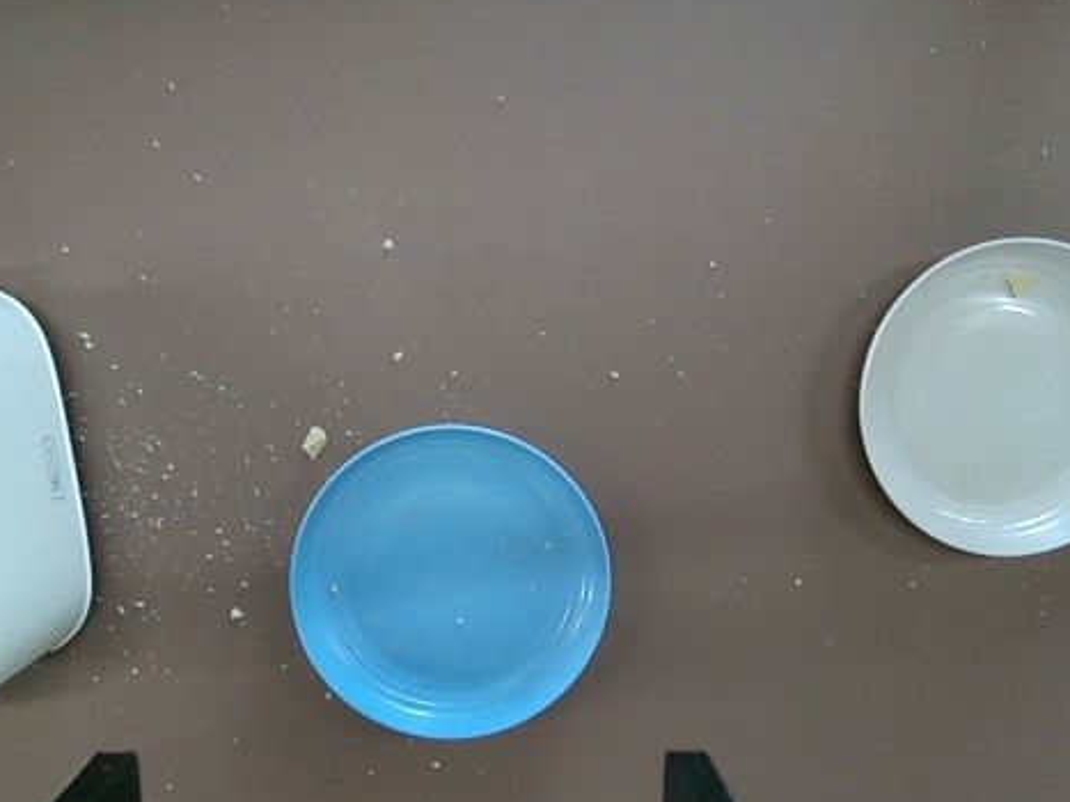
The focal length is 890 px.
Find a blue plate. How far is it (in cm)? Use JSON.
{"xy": [450, 564], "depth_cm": 56.3}
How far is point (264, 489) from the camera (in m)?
0.56
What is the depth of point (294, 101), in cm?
54.3
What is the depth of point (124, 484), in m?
0.56
